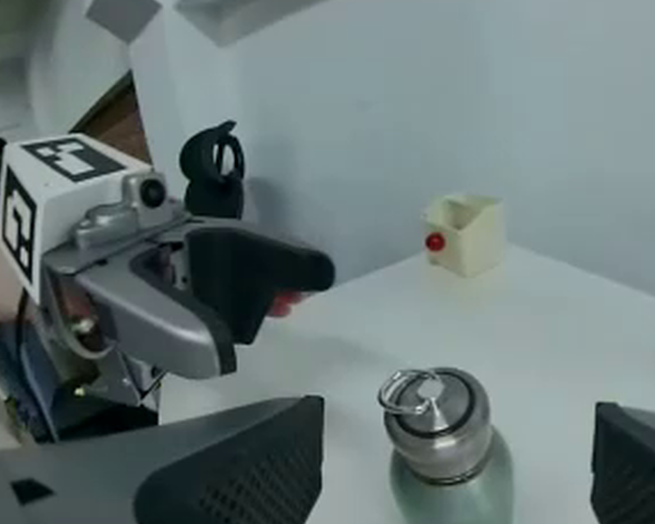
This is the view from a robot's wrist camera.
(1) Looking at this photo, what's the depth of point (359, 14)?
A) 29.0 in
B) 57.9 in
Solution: A
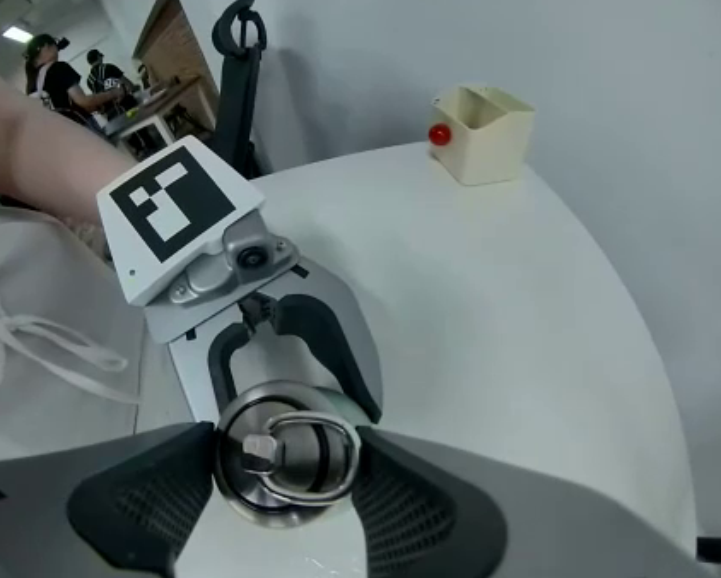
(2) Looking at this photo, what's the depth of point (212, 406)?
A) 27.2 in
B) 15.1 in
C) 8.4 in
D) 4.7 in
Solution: D
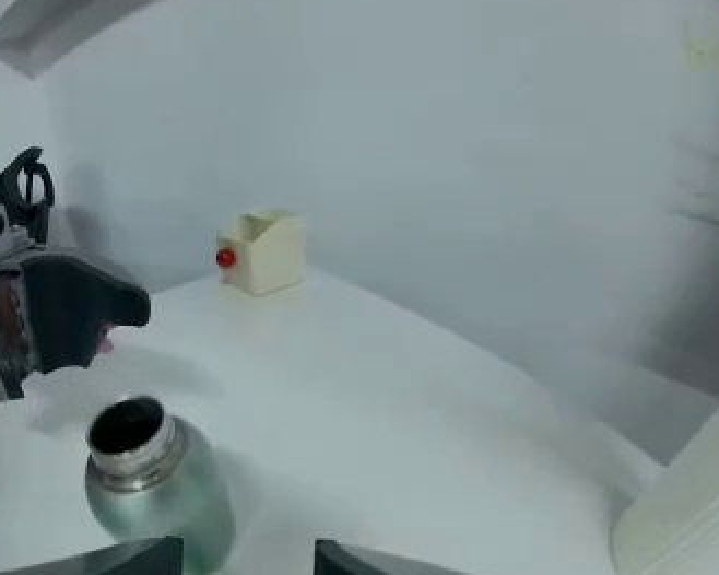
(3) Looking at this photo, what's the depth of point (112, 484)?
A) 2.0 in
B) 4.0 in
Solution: B
